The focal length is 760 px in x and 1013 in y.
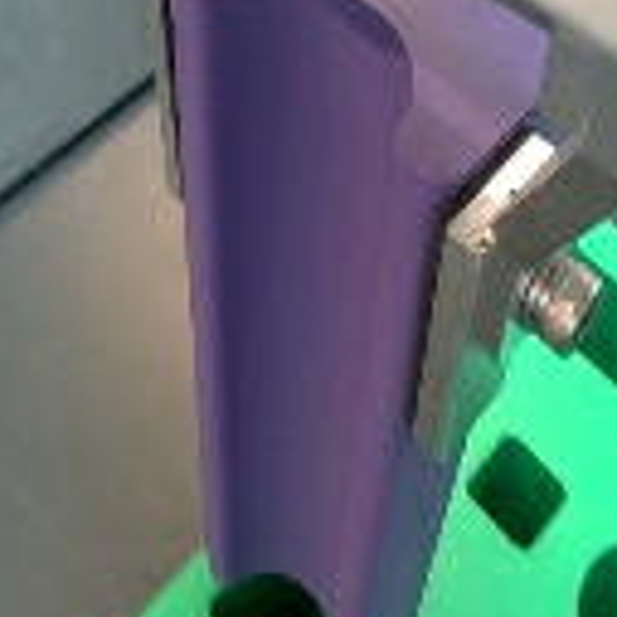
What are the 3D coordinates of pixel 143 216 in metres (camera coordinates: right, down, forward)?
(-0.085, -0.035, 0.393)

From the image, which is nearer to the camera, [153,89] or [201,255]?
[201,255]

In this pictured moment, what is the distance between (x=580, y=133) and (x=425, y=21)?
36 millimetres

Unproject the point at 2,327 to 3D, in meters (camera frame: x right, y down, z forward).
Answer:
(-0.144, 0.007, 0.354)

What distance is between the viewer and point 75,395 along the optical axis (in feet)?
1.11

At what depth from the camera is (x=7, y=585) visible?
0.29m

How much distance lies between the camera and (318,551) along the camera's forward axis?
0.20 metres

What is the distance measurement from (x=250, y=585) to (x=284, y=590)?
20 millimetres

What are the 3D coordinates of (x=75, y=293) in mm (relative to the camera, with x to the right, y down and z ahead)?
(-113, -5, 366)

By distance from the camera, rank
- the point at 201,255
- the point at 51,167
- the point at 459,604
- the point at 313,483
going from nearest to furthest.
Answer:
1. the point at 201,255
2. the point at 313,483
3. the point at 459,604
4. the point at 51,167

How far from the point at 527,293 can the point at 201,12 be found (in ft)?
0.21

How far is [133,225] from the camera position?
0.39 m

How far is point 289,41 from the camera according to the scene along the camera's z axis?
0.442ft

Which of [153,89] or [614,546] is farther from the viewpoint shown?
[153,89]

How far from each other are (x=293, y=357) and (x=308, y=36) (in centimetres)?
5.7

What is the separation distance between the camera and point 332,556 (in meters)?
0.20

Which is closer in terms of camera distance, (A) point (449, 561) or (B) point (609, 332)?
(A) point (449, 561)

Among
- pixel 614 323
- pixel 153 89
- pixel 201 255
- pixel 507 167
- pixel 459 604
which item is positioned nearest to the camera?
pixel 507 167

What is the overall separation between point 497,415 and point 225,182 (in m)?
0.16

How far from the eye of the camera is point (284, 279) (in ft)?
0.53

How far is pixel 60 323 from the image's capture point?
357mm

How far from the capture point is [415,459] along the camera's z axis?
148 millimetres

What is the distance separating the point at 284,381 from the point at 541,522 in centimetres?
15.1
